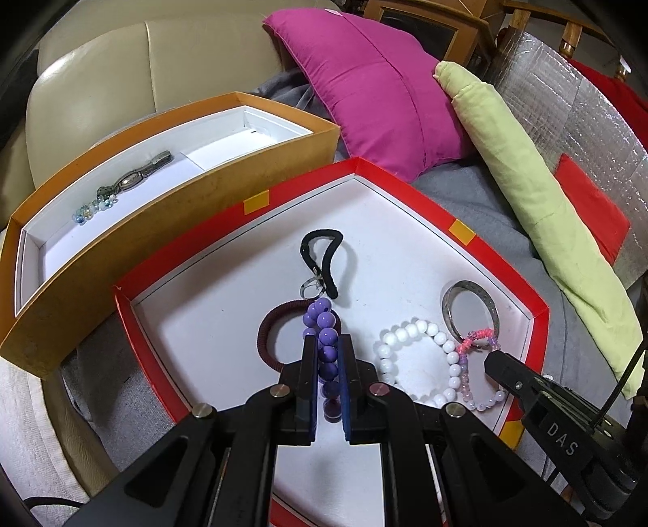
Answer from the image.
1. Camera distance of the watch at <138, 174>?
207 mm.
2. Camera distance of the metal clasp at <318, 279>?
175 mm.
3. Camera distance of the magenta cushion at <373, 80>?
250 mm.
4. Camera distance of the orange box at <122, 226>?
112 mm.
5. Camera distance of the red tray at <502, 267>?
198 mm.
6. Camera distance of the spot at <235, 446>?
54 mm.
